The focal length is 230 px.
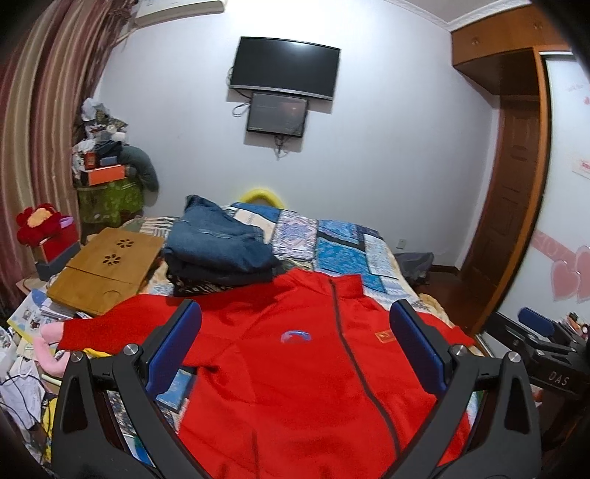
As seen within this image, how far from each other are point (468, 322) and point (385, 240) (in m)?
1.027

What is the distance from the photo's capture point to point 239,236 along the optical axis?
543 mm

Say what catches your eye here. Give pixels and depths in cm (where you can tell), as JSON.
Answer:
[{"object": "red zip jacket", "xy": [288, 369], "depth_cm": 33.7}, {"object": "patchwork bed", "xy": [332, 243], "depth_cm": 89.4}, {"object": "wooden door", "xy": [513, 192]}, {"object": "wooden lap tray", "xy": [107, 269], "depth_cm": 57.5}]

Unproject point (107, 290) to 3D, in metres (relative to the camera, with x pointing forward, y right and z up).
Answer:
(0.501, -0.575, -0.164)

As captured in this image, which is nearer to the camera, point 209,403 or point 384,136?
point 209,403

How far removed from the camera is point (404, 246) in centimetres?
189.9

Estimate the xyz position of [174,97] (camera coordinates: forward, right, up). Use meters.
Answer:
(1.293, -0.913, 1.059)

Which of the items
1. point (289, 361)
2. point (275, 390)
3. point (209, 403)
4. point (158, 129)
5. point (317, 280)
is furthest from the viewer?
point (158, 129)

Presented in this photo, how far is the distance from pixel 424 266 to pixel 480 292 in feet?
2.376

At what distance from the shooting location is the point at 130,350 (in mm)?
62

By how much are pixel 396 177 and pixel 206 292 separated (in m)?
1.663

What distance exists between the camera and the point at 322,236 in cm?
90.9

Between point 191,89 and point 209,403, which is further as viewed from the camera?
point 191,89

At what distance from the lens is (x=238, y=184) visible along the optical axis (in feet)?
5.288

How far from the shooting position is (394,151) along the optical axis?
155.6cm

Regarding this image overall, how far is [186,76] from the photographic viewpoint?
1237 millimetres

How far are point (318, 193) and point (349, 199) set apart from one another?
246 millimetres

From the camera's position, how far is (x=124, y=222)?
41.14 inches
